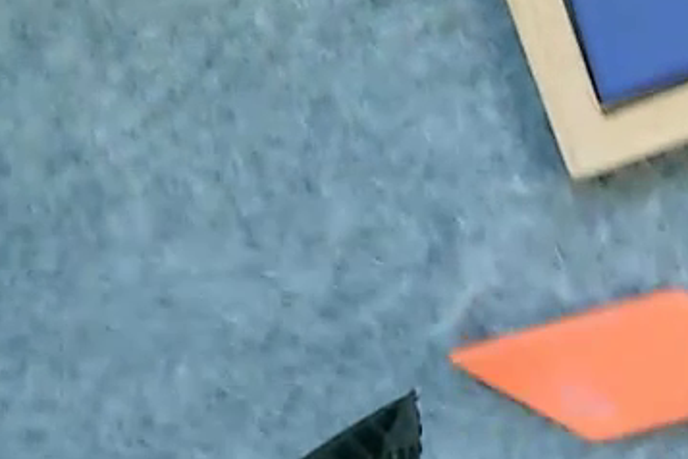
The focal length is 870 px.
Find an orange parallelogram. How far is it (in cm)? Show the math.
Pixel: (636, 365)
Edge pixels: (627, 302), (659, 427)
Span in pixels = sqrt((659 - 627)^2 + (427 - 302)^2) = 129 px
Physical span: about 2.5 cm
Depth = focal length * physical span / span in pixels = 870 * 2.5 / 129 = 16.9 cm
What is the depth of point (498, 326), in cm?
18.2
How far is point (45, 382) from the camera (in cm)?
20.1
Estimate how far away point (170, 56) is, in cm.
18.5
